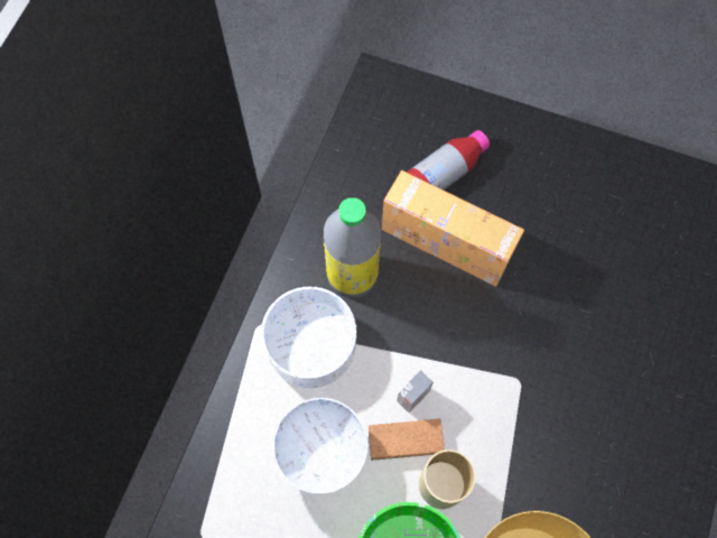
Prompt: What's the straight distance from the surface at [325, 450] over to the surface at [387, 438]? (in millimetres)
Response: 80

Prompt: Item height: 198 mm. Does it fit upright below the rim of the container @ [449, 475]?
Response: no

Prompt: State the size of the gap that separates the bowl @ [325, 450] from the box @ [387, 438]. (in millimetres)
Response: 14

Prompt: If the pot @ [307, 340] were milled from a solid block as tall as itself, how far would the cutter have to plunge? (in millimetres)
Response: 53

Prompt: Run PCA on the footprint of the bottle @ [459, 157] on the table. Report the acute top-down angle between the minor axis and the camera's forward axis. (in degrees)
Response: 39

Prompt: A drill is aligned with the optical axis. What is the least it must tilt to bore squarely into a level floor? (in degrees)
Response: 21

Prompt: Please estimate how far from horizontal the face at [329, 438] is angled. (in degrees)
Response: 0

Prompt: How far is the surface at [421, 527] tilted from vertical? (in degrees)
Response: 89

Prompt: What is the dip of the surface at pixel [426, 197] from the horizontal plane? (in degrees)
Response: 0

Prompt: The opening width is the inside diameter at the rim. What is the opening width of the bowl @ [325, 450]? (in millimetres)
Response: 111

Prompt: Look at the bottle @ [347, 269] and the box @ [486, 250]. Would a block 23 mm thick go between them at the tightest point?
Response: yes

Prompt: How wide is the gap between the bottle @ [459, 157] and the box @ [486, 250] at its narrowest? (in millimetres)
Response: 6

